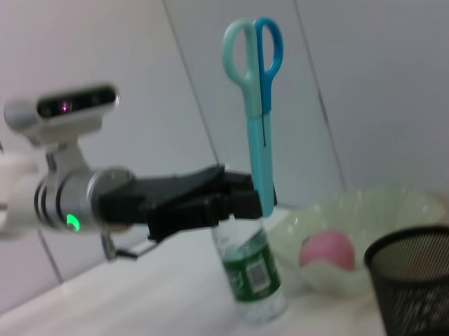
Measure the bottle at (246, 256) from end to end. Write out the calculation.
Real span ≈ 12.3 cm
Endpoints: (235, 220), (266, 321)
Span in pixels = √((266 - 235)² + (321 - 220)²) = 106 px
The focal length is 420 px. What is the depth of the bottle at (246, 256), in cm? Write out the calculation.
Distance from the camera = focal length · real span / span in pixels = 420 · 12.3 / 106 = 48.7 cm
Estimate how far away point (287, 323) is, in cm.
47.1
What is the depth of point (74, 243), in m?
0.854
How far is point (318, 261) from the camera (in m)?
0.437
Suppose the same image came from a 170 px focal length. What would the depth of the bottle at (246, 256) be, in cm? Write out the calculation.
Distance from the camera = focal length · real span / span in pixels = 170 · 12.3 / 106 = 19.7 cm
